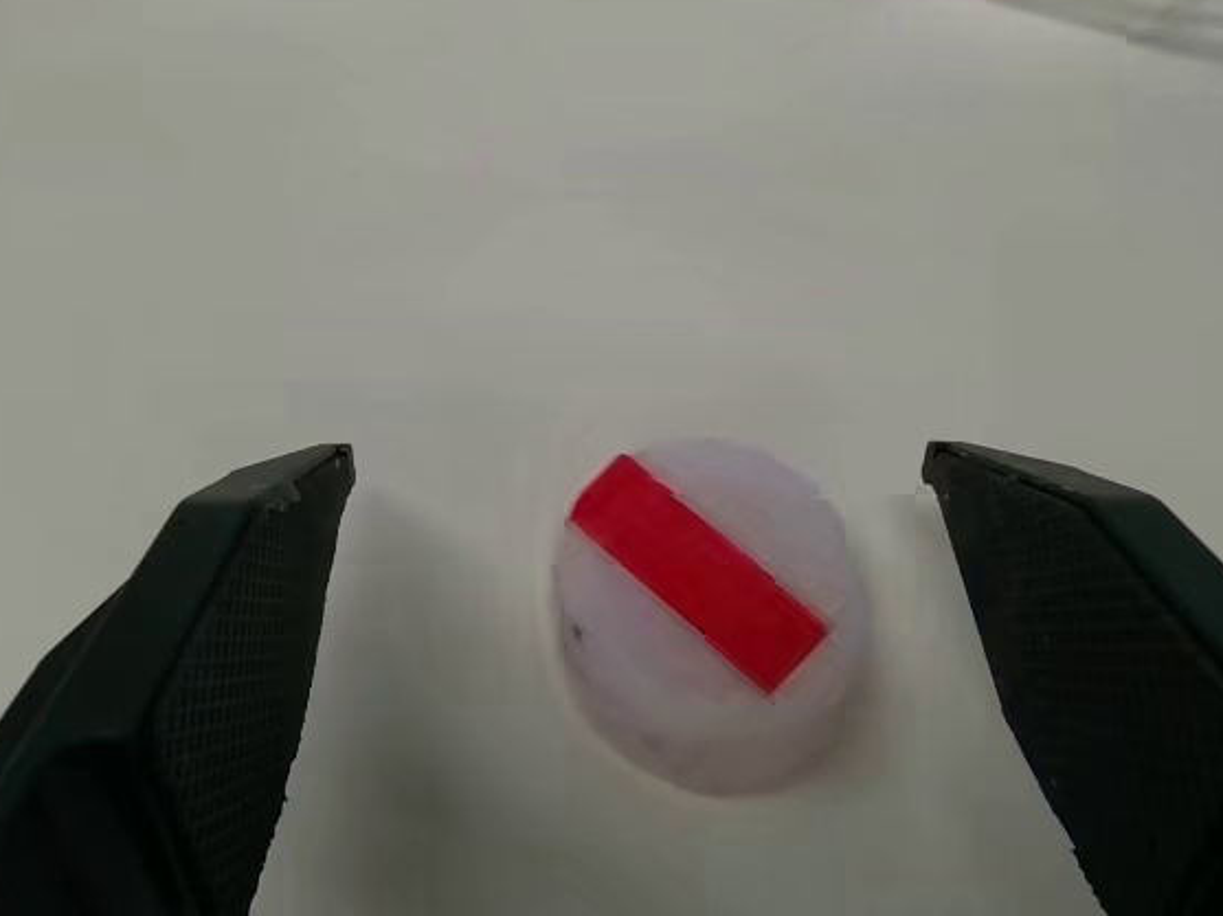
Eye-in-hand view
Q: What distance is the cap @ (703, 611) from the camera at?
A: about 3.6 inches
Q: Tell me if the cap @ (703, 611) is wider than 0.6 inches.
A: yes
